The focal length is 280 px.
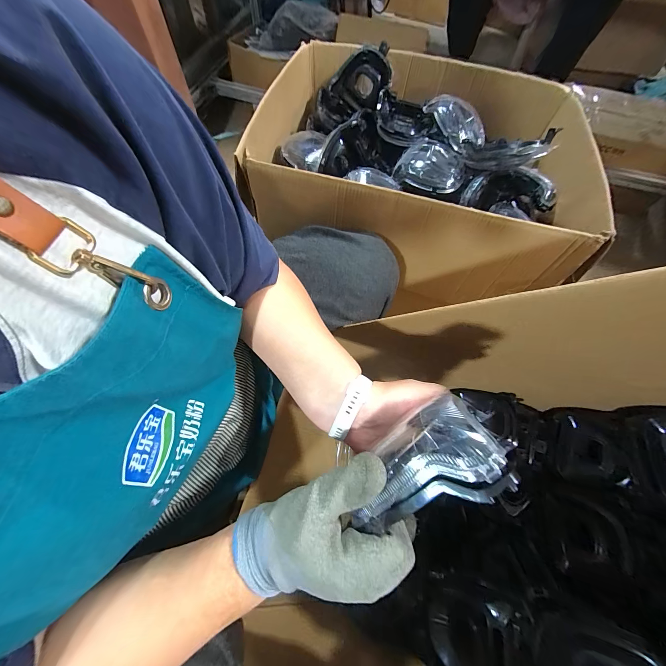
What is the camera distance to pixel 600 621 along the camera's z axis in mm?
323

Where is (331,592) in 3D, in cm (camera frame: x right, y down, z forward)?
(-0.1, 17.6, 19.1)

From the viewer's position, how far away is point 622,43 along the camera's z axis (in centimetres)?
117.7

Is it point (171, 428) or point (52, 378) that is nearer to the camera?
point (52, 378)

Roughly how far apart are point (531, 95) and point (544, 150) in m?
0.272

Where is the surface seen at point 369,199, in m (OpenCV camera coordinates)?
(0.062, -0.228, 0.483)

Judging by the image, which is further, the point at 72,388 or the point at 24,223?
the point at 72,388

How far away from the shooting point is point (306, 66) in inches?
27.10

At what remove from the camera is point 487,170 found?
1.856 ft

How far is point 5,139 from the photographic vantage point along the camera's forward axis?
11.8 cm

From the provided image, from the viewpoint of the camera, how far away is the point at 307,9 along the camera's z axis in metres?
1.036

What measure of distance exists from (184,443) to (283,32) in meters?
1.480

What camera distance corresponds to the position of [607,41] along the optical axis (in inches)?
47.43

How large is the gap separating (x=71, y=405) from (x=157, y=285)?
0.087m

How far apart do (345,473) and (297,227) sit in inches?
18.78

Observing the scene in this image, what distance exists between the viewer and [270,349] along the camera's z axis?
0.312m

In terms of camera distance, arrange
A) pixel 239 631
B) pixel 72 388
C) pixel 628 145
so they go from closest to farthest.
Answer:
pixel 72 388
pixel 239 631
pixel 628 145

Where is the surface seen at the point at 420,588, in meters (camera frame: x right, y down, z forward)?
(0.129, 0.376, 0.415)

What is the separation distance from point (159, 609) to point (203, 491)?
12.4 cm

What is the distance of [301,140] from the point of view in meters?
0.634

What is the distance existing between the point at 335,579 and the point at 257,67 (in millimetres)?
1512

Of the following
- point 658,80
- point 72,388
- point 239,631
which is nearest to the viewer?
point 72,388

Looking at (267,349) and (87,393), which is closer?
(87,393)
